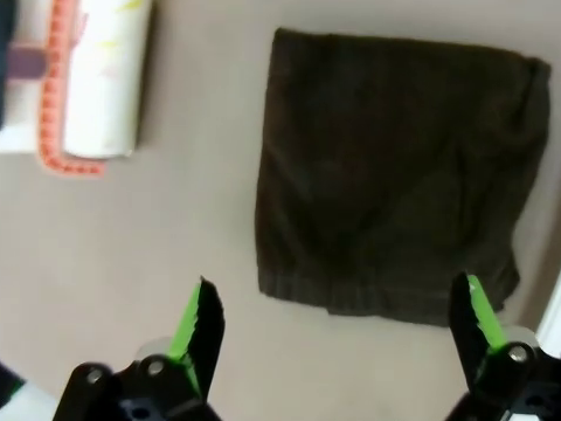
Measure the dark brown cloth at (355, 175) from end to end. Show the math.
Physical span ≈ 15.4 cm
Edge pixels: (260, 166), (528, 192)
Span in the image = sqrt((528 - 260)^2 + (192 - 166)^2) = 269 px
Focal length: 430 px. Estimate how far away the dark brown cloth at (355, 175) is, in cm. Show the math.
Depth = focal length * physical span / span in the image = 430 * 15.4 / 269 = 24.6 cm
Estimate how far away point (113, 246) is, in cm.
30.4
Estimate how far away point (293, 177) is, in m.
0.245
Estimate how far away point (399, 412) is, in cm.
26.9
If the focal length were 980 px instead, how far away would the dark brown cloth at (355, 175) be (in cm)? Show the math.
Depth = focal length * physical span / span in the image = 980 * 15.4 / 269 = 56.1 cm
